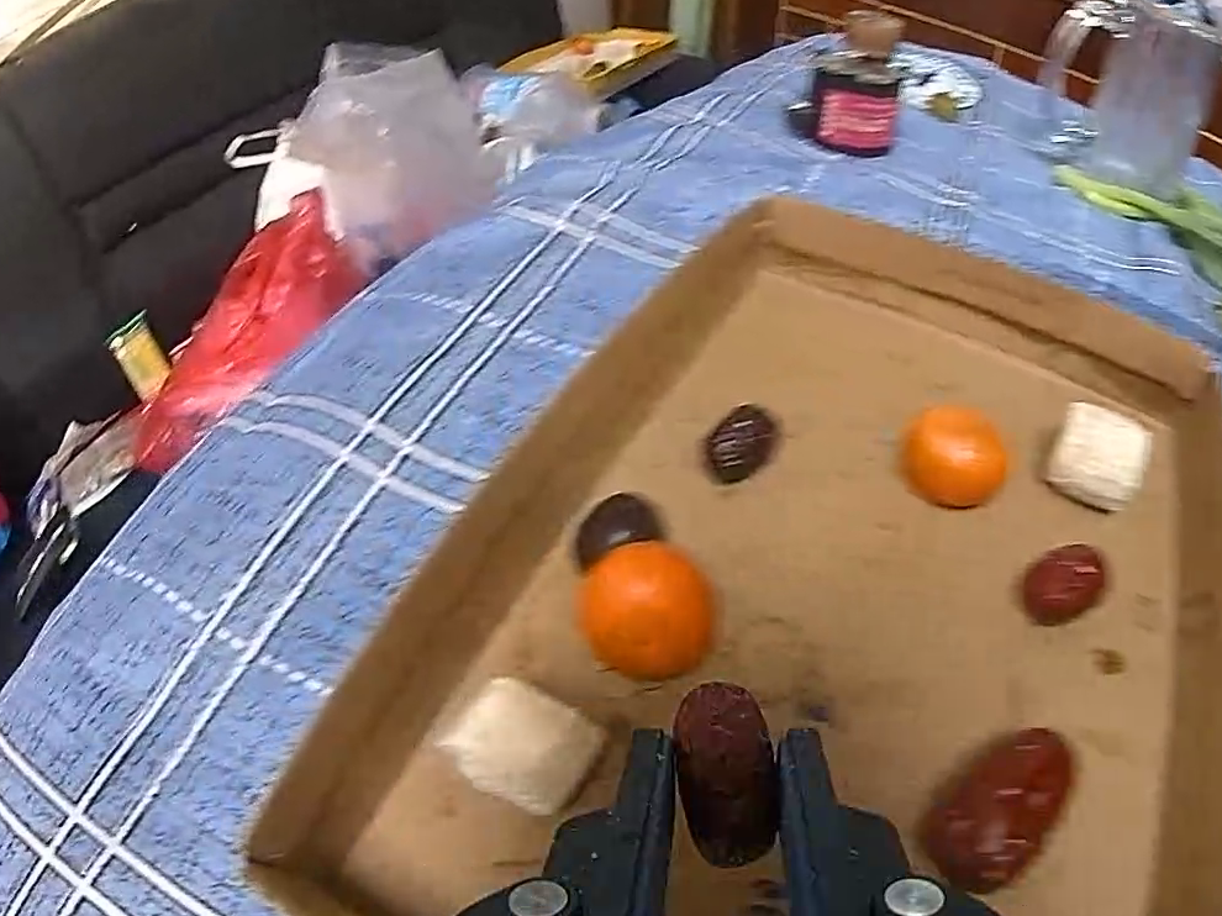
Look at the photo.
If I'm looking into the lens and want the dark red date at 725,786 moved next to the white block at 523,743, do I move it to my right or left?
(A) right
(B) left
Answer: A
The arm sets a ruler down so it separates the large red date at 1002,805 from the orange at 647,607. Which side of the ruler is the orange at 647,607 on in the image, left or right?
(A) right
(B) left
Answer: B
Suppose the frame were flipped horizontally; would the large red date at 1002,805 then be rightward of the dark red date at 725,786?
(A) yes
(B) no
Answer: B
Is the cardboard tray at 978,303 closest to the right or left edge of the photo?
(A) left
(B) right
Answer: B
